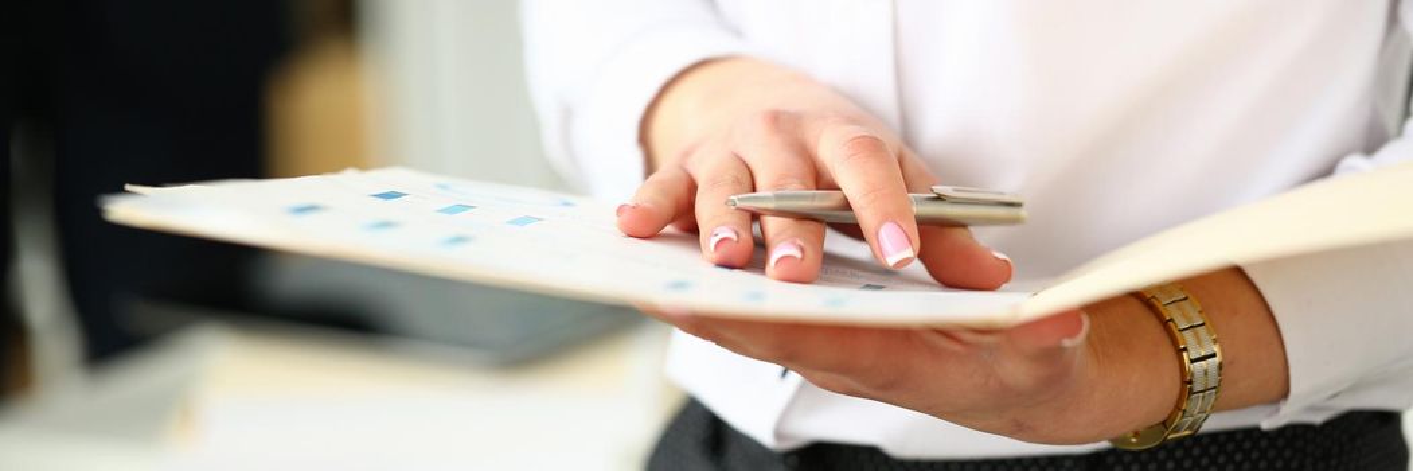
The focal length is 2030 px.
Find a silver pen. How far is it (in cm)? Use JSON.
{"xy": [924, 205], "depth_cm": 82.7}
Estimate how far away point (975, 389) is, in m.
0.80
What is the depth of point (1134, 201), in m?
0.99
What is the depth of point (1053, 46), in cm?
96.0
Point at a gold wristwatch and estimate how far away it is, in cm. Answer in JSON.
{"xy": [1191, 362], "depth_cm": 85.5}
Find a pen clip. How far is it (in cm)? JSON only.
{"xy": [976, 195], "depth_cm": 83.6}
